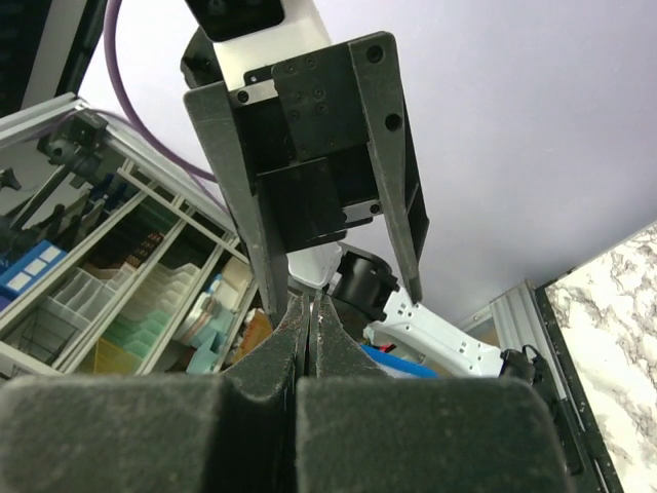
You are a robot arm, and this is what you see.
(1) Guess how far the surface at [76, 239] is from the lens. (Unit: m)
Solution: about 2.24 meters
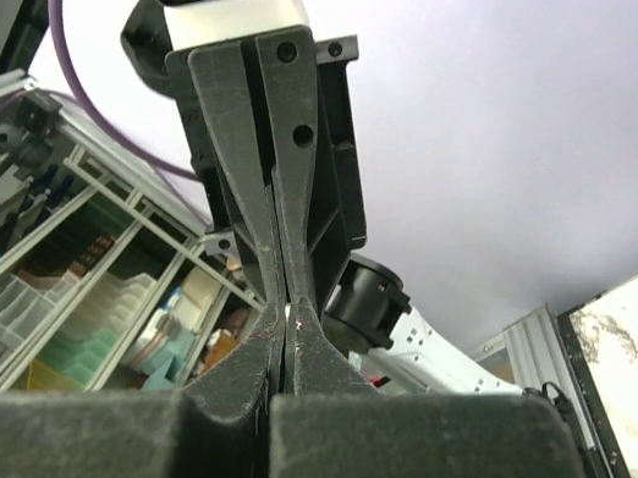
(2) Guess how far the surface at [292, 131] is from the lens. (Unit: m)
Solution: about 0.18 meters
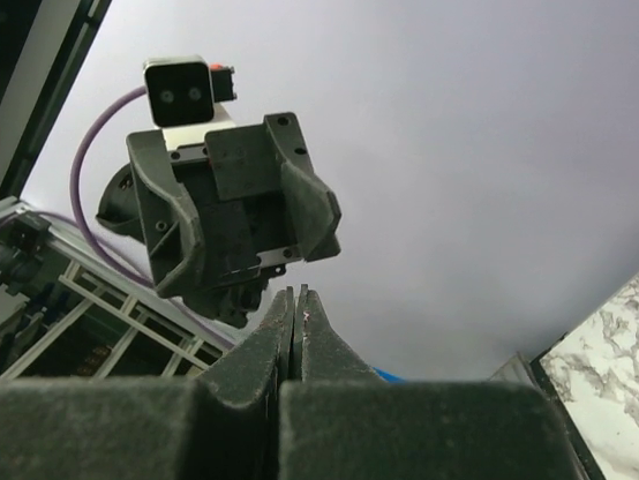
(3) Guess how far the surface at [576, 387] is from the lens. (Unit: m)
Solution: about 0.71 meters
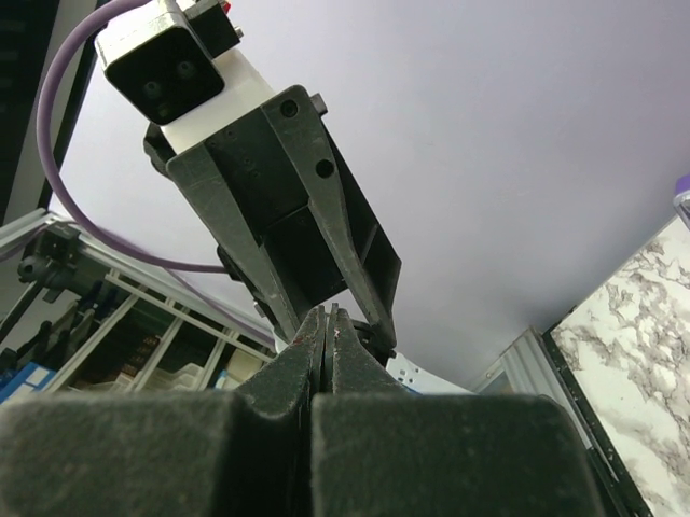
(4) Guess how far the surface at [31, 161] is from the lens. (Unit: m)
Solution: about 2.54 meters
